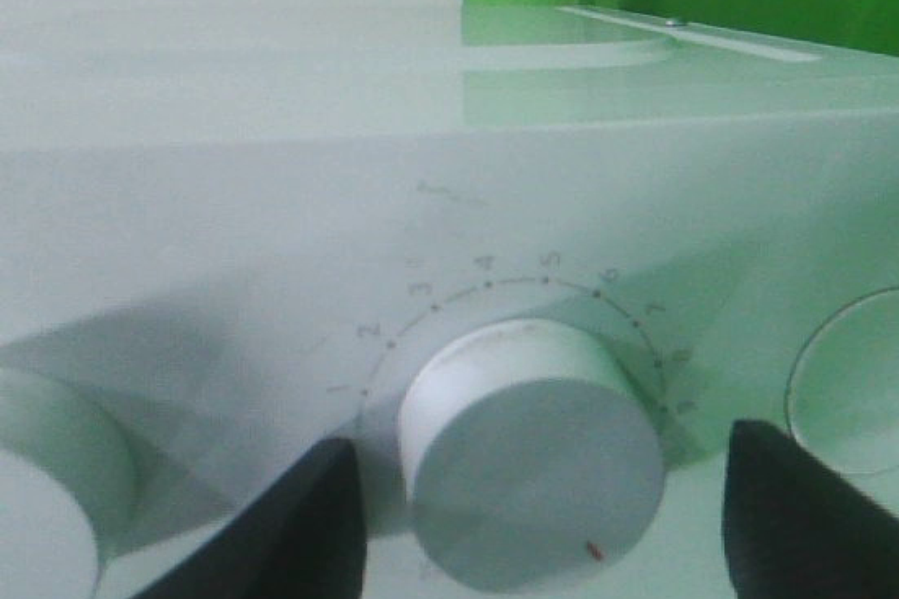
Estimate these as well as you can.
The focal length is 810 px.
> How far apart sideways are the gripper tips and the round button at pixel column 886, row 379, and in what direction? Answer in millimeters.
60 right
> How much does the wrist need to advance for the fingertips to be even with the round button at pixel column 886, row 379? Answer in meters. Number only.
0.018
